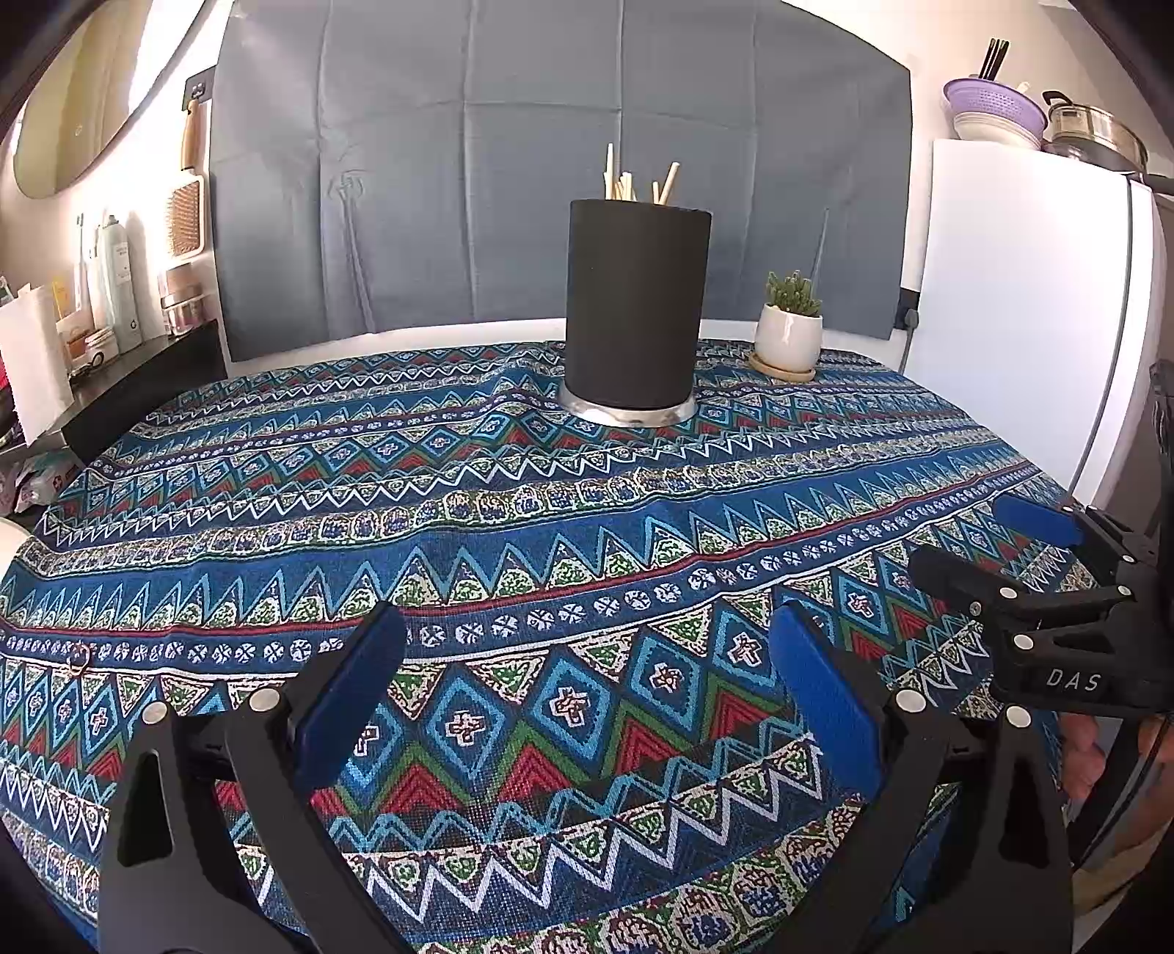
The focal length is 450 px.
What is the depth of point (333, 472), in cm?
26.6
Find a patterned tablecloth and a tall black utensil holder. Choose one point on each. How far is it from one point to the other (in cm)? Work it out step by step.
Patterned tablecloth: at (515, 530), depth ≈ 22.8 cm
Tall black utensil holder: at (635, 303), depth ≈ 29.6 cm
Gap in the image plane ≈ 16.3 cm
Depth gap = 29.6 - 22.8 = 6.8 cm
Total distance = √(gap in the image plane² + depth gap²) = √(16.3² + 6.8²) = 17.7 cm
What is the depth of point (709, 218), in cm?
28.6
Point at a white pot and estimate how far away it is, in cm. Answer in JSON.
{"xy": [788, 339], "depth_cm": 44.7}
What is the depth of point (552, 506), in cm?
24.5
